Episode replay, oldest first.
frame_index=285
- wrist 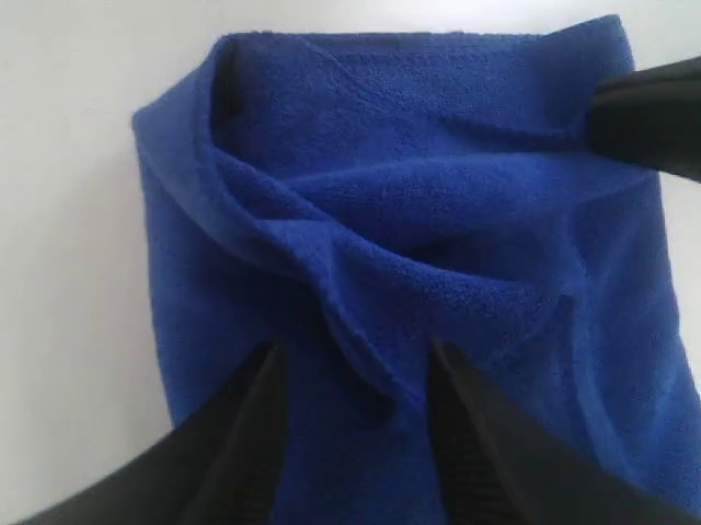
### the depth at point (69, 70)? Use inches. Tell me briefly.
6.6 in or so.

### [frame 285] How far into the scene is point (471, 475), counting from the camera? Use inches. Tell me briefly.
The depth is 3.3 in.

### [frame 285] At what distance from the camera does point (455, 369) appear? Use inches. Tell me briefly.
Approximately 3.9 in.

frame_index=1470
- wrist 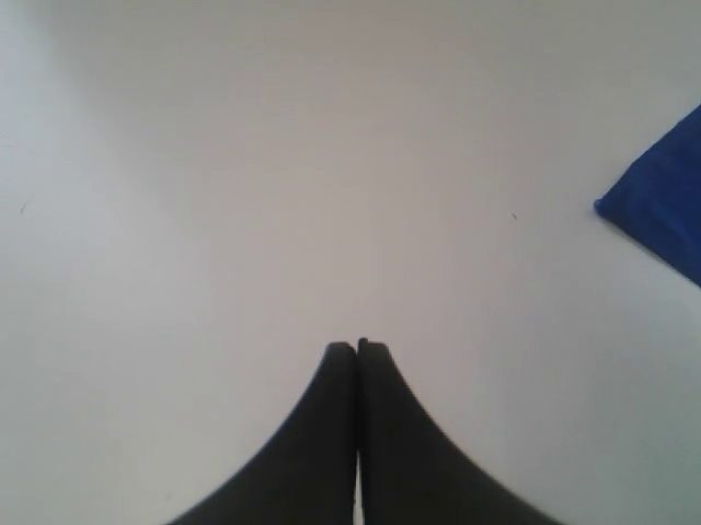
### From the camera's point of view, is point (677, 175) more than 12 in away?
yep

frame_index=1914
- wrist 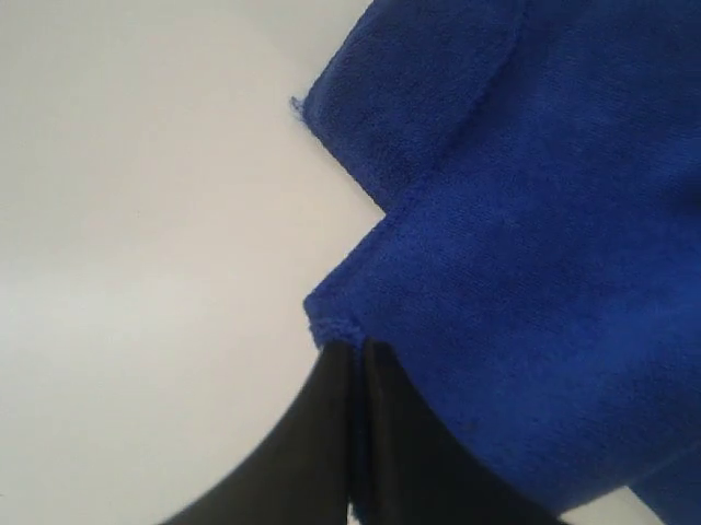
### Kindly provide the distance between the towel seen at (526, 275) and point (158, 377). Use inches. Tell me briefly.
Around 7.1 in.

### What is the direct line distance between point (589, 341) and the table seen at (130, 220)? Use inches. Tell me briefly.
They're about 8.4 in apart.

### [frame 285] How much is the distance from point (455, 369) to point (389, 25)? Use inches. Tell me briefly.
It comes to 6.3 in.

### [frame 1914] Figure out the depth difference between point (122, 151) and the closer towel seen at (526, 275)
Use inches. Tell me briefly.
by 3.9 in

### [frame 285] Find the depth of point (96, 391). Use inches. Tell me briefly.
That's 6.1 in.

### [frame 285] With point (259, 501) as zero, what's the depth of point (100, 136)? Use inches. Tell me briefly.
Approximately 3.0 in.

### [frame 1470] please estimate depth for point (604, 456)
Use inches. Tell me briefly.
I'd estimate 11.6 in.

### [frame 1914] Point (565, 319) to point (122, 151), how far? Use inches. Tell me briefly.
8.7 in or so.

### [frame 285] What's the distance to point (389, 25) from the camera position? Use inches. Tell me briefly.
About 8.5 in from the camera.

